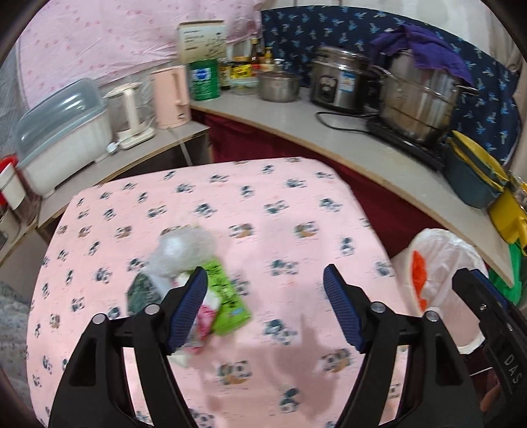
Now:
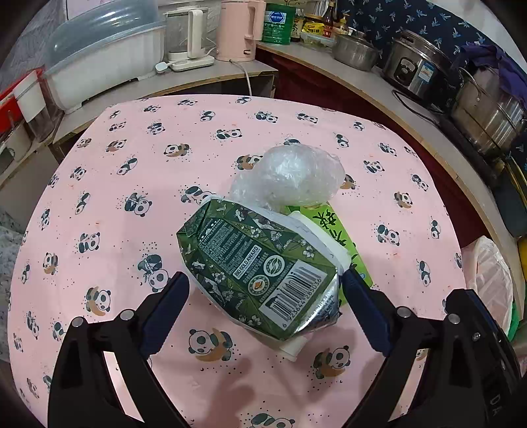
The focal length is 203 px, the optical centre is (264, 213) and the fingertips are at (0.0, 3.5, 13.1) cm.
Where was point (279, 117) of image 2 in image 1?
[195, 185]
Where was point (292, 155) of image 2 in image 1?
[175, 238]
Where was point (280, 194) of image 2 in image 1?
[172, 266]
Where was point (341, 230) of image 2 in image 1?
[224, 277]
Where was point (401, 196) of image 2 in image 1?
[303, 226]
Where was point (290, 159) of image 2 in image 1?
[173, 241]
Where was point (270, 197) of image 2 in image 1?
[167, 268]
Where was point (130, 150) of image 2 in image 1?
[94, 235]
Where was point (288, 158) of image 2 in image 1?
[172, 241]
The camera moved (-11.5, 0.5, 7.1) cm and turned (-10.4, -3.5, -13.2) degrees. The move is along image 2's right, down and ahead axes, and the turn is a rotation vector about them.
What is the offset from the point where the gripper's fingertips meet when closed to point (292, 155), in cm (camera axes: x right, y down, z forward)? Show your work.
In image 1: (175, 238)
Lens distortion: too large to triangulate
Depth by eye ≈ 14.2 cm
Right of the camera = (x - centre x) * depth / focal length = (292 - 264) * 14.2 / 203 = 2.0 cm
Down from the camera = (y - centre y) * depth / focal length = (155 - 213) * 14.2 / 203 = -4.1 cm
From the fingertips = (right, down, depth) - fingertips = (2.0, -4.1, 14.2) - (0.0, 3.5, 13.1) = (2.0, -7.6, 1.1) cm
Between the fingers? no
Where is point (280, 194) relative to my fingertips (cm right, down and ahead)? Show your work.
In image 1: (172, 266)
Lens distortion: too large to triangulate
Depth by eye ≈ 14.4 cm
Right of the camera = (x - centre x) * depth / focal length = (280 - 264) * 14.4 / 203 = 1.1 cm
Down from the camera = (y - centre y) * depth / focal length = (194 - 213) * 14.4 / 203 = -1.3 cm
From the fingertips = (right, down, depth) - fingertips = (1.1, -1.3, 14.4) - (0.0, 3.5, 13.1) = (1.1, -4.8, 1.3) cm
Between the fingers? no
